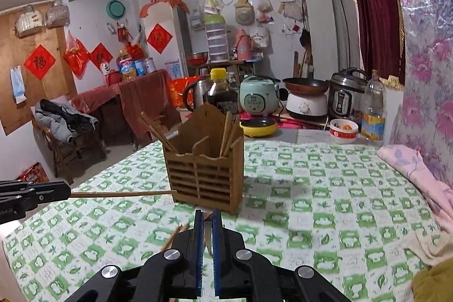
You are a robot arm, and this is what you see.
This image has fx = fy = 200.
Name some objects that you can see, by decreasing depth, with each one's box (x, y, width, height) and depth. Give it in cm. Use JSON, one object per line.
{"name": "plastic oil bottle", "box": [116, 47, 21, 33], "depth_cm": 169.0}
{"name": "gray jacket", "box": [34, 102, 64, 41], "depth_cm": 146.7}
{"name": "green rice cooker", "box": [240, 75, 39, 42], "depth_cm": 95.7}
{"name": "white induction cooker", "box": [286, 93, 42, 25], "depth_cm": 84.4}
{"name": "brown frying pan", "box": [283, 78, 46, 17], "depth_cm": 82.3}
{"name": "yellow frying pan", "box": [240, 117, 37, 21], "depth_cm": 76.3}
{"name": "black pressure cooker", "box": [328, 68, 41, 57], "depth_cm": 72.3}
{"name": "red white bowl", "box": [330, 119, 29, 25], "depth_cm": 60.2}
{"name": "soy sauce bottle", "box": [205, 68, 34, 53], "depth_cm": 37.5}

